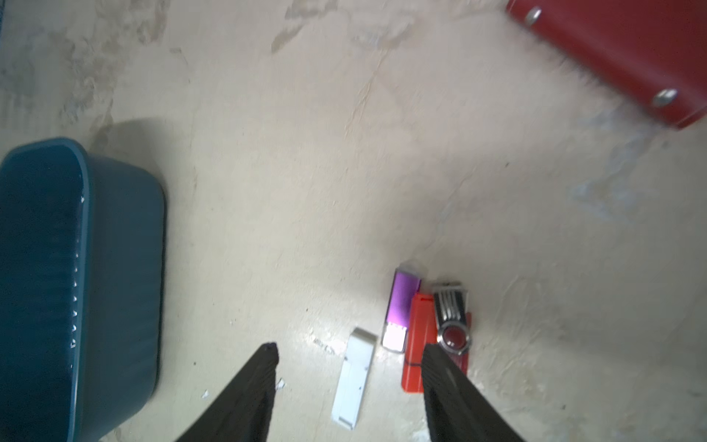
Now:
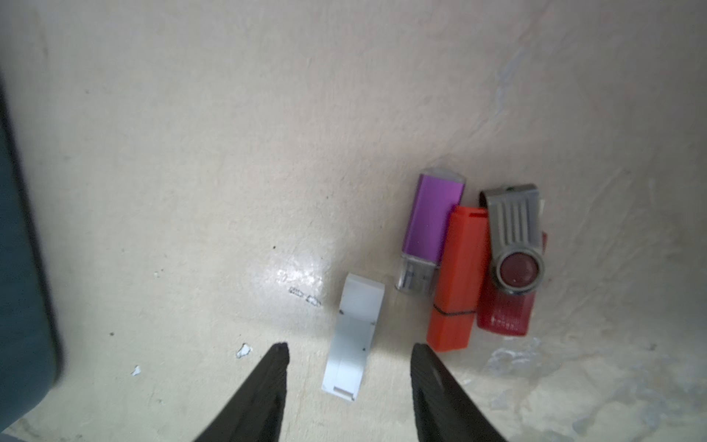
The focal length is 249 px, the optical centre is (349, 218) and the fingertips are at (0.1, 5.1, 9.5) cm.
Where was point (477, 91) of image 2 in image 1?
[428, 224]
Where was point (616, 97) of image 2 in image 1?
[507, 233]
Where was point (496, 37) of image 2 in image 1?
[436, 196]
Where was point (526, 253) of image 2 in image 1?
[458, 326]
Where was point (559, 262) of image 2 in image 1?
[488, 335]
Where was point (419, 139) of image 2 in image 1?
[395, 249]
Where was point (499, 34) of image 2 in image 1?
[437, 195]
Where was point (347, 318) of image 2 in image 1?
[349, 363]
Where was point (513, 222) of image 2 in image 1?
[448, 305]
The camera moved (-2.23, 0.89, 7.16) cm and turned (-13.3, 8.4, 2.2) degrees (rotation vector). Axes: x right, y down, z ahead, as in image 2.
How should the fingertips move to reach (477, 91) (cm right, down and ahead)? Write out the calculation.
In image 1: (428, 224)
Lens distortion: small
Corrected for the turn = (428, 224) rotated by (13.3, -8.4, -2.2) degrees = (390, 164)
Shift in x = 390 - 477 = -87 px
Pixels from centre = 390 - 349 = 41 px
Depth = (focal length * move right - pixels from centre * move ahead) / shift = (249 * (-2.23) - 41 * 7.16) / (-87) = (-555.27 - 293.56) / (-87) = -848.83 / (-87) = 9.8 cm
Right of the camera ≈ 5.1 cm
Down from the camera ≈ -4.7 cm
Offset = (right, down, depth) - fingertips = (5.1, -4.7, 9.8) - (0.1, 5.1, 9.5) = (5.0, -9.8, 0.3) cm
Would the fingertips close on that exact spot? no
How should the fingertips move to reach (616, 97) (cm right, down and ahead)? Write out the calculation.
In image 1: (507, 233)
Lens distortion: small
Corrected for the turn = (507, 233) rotated by (13.3, -8.4, -2.2) degrees = (461, 171)
Shift in x = 461 - 616 = -155 px
Pixels from centre = 461 - 349 = 112 px
Depth = (focal length * move right - pixels from centre * move ahead) / shift = (249 * (-2.23) - 112 * 7.16) / (-155) = (-555.27 - 801.92) / (-155) = -1357.19 / (-155) = 8.8 cm
Right of the camera ≈ 9.5 cm
Down from the camera ≈ -4.0 cm
Offset = (right, down, depth) - fingertips = (9.5, -4.0, 8.8) - (0.1, 5.1, 9.5) = (9.4, -9.1, -0.7) cm
Would the fingertips close on that exact spot? no
